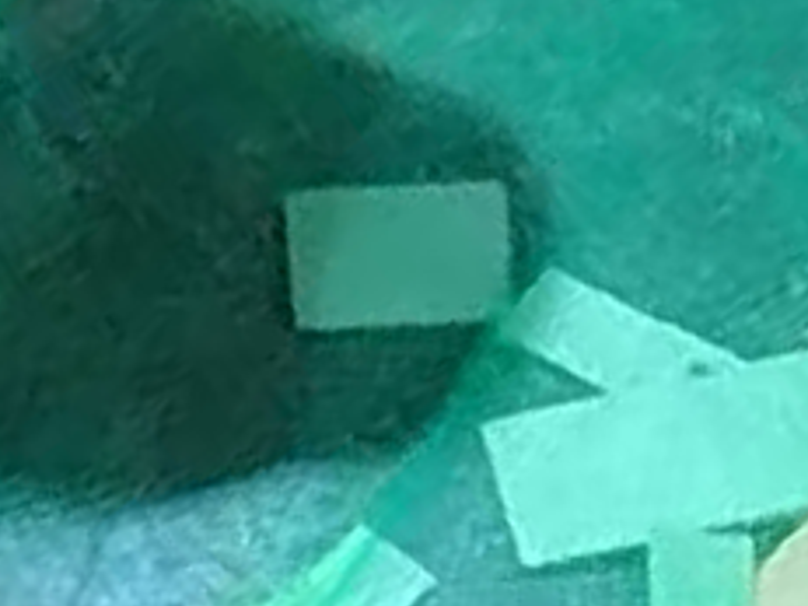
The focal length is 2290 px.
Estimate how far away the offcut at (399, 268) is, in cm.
56.6
